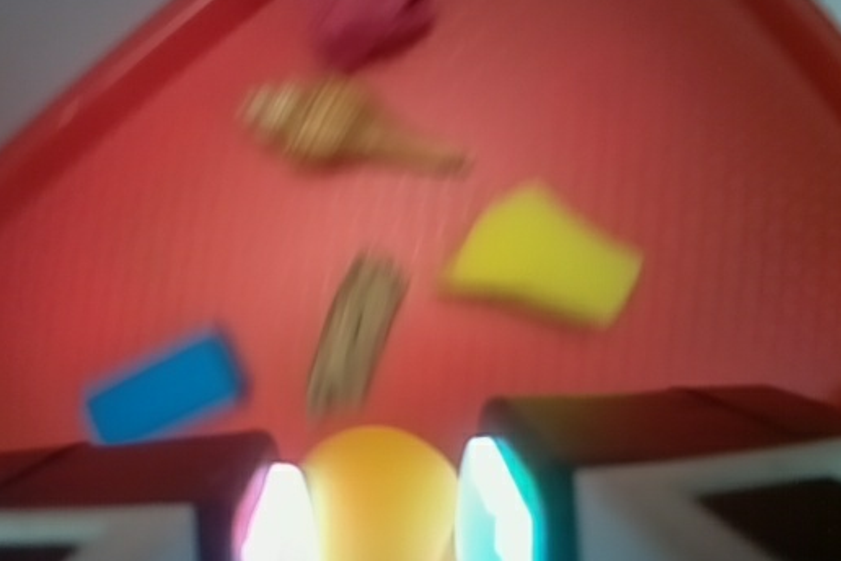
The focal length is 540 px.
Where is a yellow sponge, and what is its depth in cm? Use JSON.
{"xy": [532, 255], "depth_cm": 17.3}
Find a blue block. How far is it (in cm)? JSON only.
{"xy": [194, 380], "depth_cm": 19.9}
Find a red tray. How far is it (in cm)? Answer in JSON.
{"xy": [623, 54], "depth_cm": 20.4}
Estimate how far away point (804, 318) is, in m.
0.20
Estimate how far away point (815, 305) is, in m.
0.20
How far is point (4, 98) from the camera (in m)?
0.22
